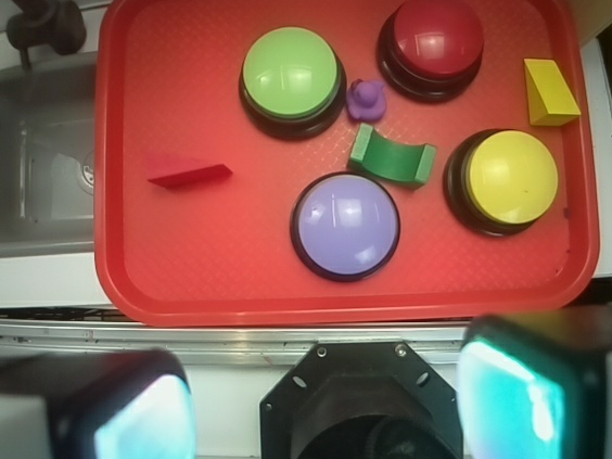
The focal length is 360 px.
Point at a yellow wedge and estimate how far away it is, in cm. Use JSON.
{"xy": [548, 91], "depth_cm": 28.9}
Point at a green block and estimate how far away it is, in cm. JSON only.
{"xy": [393, 158], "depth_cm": 28.4}
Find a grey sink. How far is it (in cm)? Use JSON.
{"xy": [43, 164], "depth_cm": 30.6}
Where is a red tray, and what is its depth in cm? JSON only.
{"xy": [218, 294], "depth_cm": 29.5}
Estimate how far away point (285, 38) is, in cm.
27.0
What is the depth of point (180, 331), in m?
0.291
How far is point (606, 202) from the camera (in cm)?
31.0
